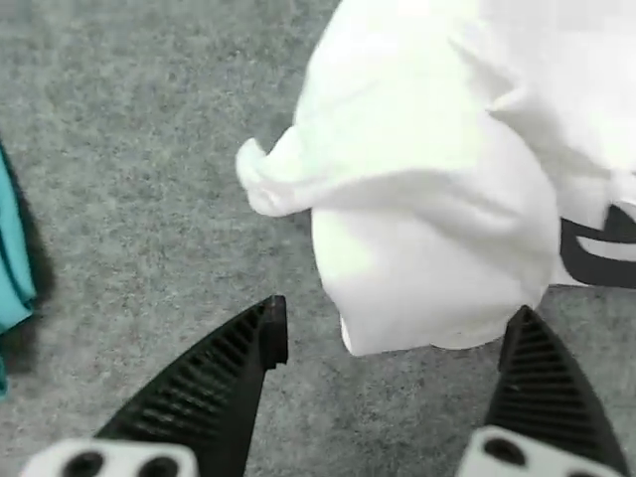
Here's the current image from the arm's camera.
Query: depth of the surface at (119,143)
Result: 16.4 cm
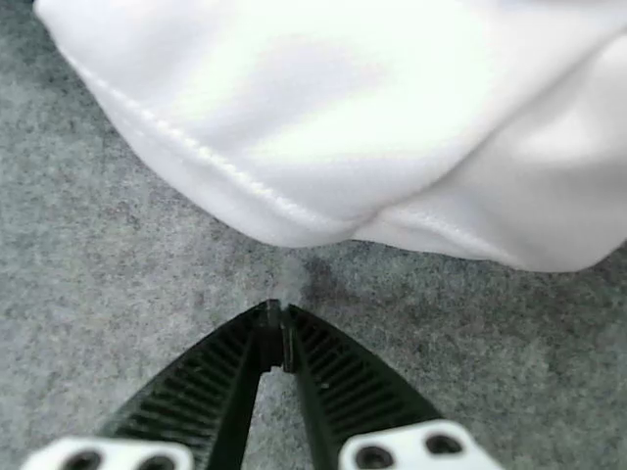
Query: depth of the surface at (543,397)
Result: 12.4 cm
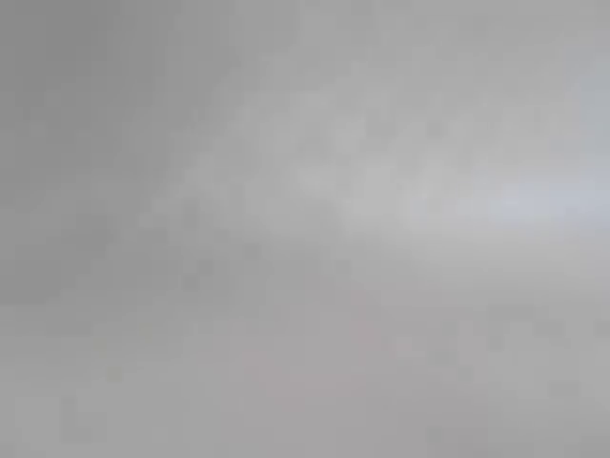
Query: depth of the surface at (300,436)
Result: 9.3 cm
